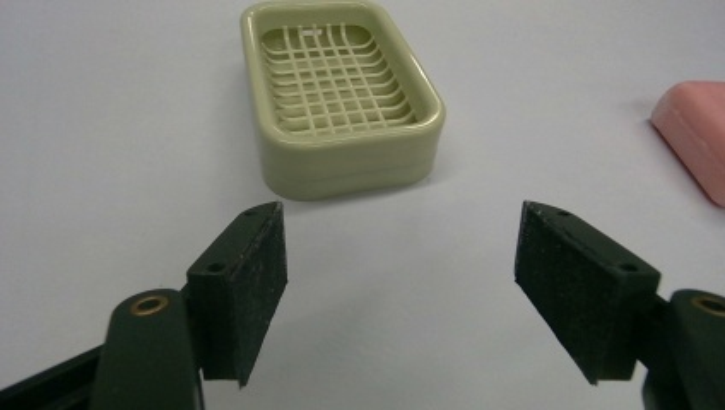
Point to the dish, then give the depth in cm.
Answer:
(342, 91), 19.7 cm

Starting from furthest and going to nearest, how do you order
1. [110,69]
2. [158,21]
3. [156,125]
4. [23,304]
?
[158,21], [110,69], [156,125], [23,304]

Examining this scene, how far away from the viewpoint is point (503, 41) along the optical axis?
0.273 meters

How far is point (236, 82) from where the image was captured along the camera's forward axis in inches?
8.60

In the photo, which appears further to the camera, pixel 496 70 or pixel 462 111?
pixel 496 70

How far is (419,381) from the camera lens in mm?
130

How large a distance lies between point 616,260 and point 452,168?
0.125 metres

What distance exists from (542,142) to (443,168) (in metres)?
0.066

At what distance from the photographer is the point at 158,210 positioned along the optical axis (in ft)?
0.532

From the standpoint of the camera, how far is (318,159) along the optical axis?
15.6 centimetres

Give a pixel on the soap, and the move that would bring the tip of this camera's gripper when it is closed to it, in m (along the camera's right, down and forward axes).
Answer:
[696,135], offset (0.169, -0.045, 0.084)

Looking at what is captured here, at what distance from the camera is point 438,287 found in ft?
0.499

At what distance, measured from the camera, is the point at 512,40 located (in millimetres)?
275

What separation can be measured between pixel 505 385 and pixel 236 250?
4.32 inches

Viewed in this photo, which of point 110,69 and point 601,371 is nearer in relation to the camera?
point 601,371

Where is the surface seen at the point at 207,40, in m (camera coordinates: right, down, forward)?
(-0.101, -0.108, 0.241)

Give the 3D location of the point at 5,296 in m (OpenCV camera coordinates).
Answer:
(-0.131, 0.033, 0.135)

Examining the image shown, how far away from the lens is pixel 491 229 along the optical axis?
6.76 inches

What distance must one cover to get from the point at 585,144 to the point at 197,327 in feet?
0.731
